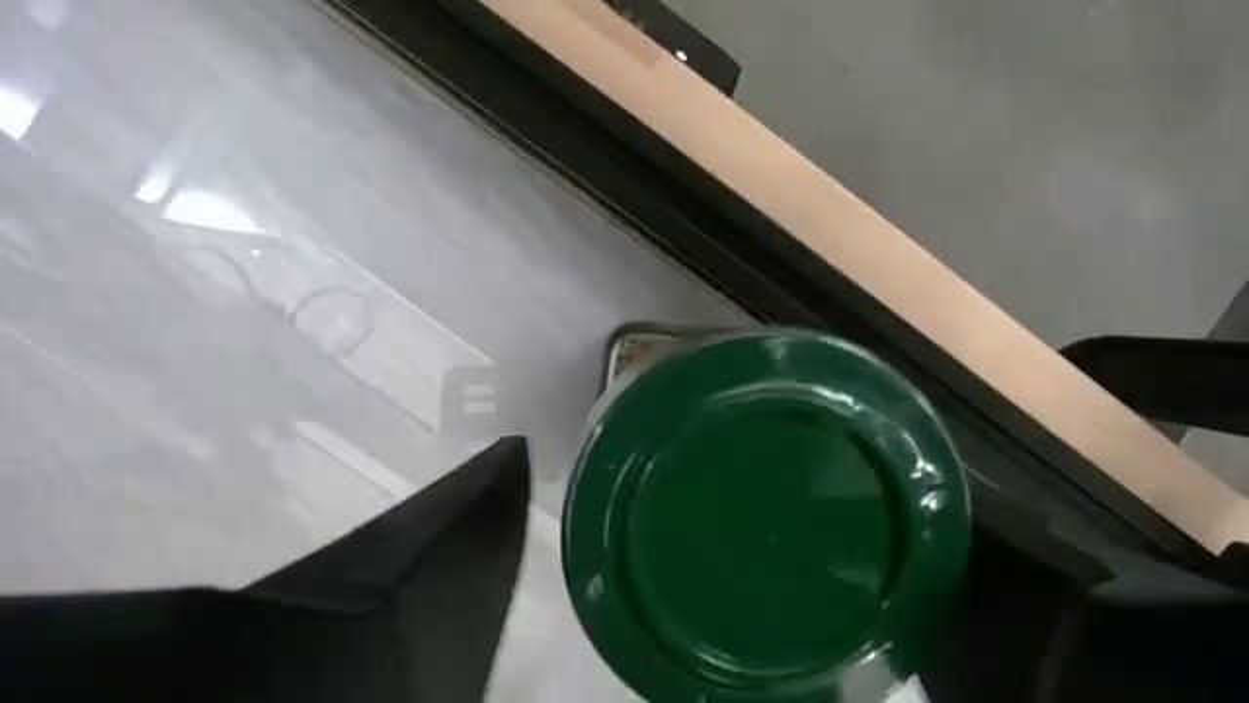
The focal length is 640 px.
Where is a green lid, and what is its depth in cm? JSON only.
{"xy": [765, 510], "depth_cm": 6.8}
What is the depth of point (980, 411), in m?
0.173
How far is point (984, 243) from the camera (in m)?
0.883
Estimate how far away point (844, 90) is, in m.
0.876
